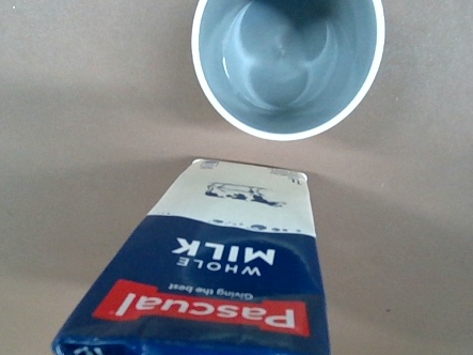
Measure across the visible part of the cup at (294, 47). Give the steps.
Actual span ≈ 7.9 cm
Opposite edges: (192, 47), (382, 47)
Span in the image = 382 - 192 = 190 px
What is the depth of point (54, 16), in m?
0.26
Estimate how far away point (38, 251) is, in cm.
31.9
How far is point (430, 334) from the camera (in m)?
0.31
